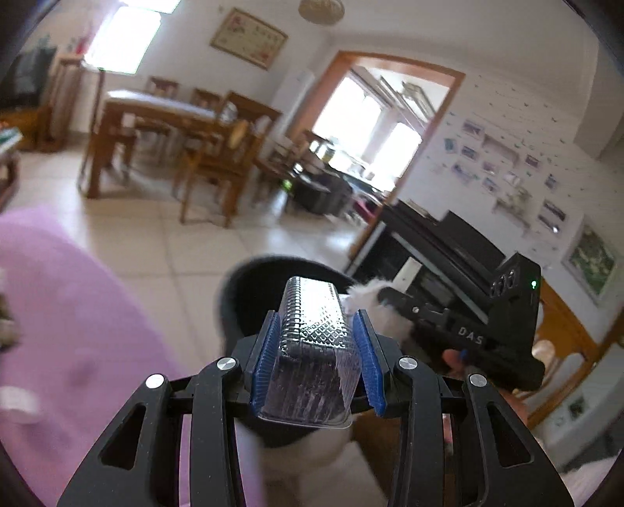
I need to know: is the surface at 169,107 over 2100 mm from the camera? no
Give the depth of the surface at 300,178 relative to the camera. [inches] 101.5
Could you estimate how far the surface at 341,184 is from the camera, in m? 2.976
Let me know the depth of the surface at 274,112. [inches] 54.1
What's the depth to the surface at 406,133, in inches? 156.3
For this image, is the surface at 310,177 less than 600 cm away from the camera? yes
